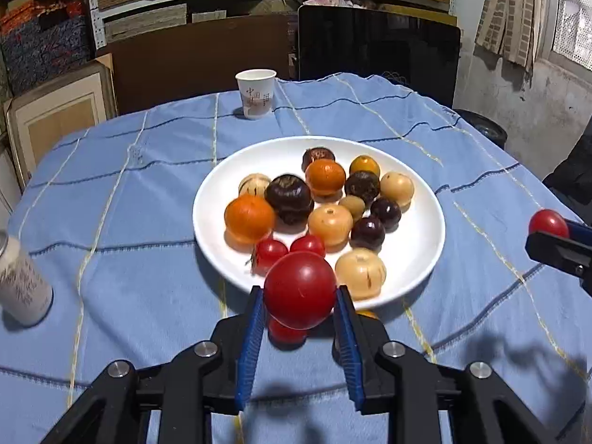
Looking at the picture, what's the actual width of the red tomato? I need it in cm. 3.1 cm
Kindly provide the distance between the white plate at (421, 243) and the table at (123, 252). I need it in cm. 31.6 cm
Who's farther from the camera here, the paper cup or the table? the paper cup
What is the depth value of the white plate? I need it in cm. 27.5 cm
